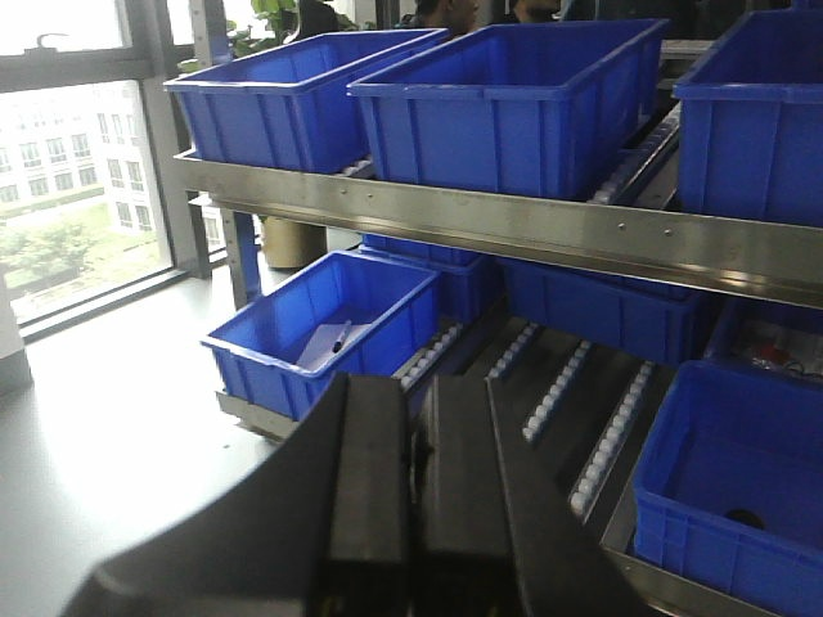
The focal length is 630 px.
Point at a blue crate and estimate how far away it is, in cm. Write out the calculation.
Pixel: (278, 363)
Opposite edges: (232, 394), (428, 270)
Span in the image = √((428 − 232)² + (394 − 270)²) = 232 px
Physical span ≈ 58.4 cm
Depth = focal length × physical span ÷ span in the image = 630 × 58.4 ÷ 232 = 158.6 cm
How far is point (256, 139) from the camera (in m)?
1.135
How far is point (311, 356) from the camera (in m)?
1.771
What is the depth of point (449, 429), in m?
0.098
